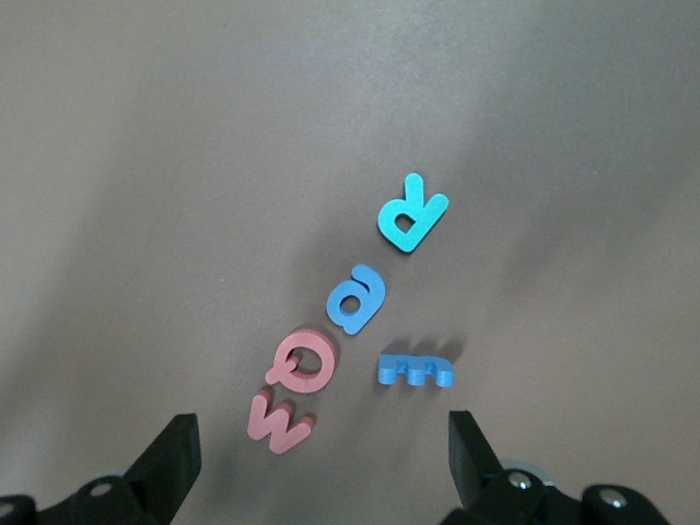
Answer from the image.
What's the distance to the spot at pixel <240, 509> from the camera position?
23.6 centimeters
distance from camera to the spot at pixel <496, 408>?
22.2 centimeters
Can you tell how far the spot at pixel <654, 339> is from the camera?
21.4 centimeters
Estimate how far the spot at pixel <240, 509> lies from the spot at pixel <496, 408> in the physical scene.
15.3 centimeters
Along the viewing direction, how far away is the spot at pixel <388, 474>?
22.9 centimeters
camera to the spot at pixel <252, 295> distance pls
22.4 centimeters
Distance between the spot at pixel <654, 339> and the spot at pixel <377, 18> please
21.4 centimeters
